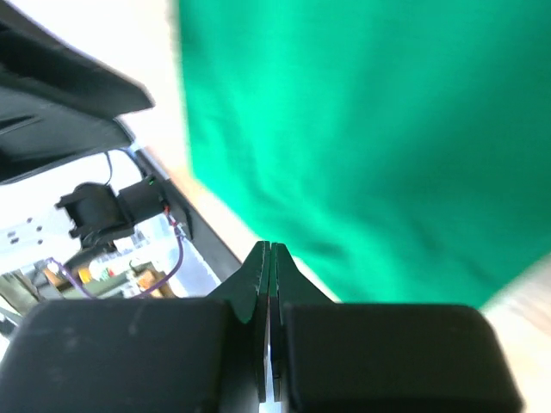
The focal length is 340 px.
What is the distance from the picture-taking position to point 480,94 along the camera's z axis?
0.317ft

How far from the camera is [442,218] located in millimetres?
127

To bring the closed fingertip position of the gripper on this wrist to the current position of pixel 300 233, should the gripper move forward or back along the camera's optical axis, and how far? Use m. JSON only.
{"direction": "forward", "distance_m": 0.064}

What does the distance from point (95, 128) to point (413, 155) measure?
0.434 ft

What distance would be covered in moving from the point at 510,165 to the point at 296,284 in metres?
0.073

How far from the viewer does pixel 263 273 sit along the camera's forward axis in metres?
0.101

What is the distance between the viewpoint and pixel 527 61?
8.6cm

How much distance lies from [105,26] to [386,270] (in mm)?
476

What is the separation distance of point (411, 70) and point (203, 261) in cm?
49.8

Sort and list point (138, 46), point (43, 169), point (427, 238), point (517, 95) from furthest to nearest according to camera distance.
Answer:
point (138, 46), point (43, 169), point (427, 238), point (517, 95)

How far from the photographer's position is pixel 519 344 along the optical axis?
140 millimetres

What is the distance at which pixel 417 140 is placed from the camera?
0.119 m

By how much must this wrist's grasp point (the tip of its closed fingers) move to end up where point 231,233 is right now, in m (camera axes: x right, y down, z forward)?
(-0.050, 0.014, 0.240)

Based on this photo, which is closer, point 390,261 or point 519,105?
point 519,105

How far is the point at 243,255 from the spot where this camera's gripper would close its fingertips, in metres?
0.246

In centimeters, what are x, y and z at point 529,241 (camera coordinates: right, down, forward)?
(8.0, 1.1, 10.6)

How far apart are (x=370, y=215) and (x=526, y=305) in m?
0.069

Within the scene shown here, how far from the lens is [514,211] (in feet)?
0.346

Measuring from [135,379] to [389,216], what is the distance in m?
0.132

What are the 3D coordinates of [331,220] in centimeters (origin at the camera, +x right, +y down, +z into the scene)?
(2.9, 0.8, 18.0)

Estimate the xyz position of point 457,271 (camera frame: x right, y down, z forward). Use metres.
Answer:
(0.071, 0.026, 0.132)

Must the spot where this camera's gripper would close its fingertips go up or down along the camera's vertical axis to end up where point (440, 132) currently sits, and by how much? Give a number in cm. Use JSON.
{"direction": "up", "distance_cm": 4.3}

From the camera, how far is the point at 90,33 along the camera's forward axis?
0.524 m

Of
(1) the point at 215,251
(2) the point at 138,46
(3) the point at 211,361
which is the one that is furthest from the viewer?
(1) the point at 215,251

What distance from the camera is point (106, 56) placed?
0.510 metres

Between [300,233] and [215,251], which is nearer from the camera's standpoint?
[300,233]

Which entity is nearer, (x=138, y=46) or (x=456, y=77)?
(x=456, y=77)
